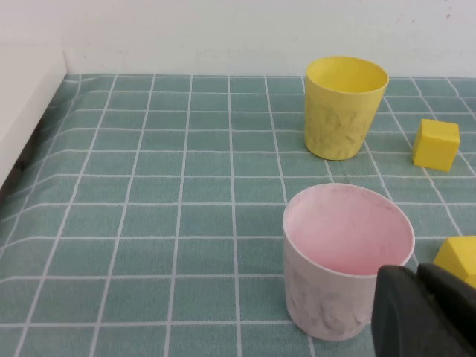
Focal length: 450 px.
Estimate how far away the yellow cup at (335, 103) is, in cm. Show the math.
Real size ≈ 10.6 cm
Edges: (316, 154), (354, 58)
Apparent size = √((354 - 316)² + (154 - 58)²) = 103 px
Distance = focal length · real size / apparent size = 450 · 10.6 / 103 = 46.3 cm
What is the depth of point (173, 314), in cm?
33.4
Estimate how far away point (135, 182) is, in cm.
45.1
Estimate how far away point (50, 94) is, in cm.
56.6
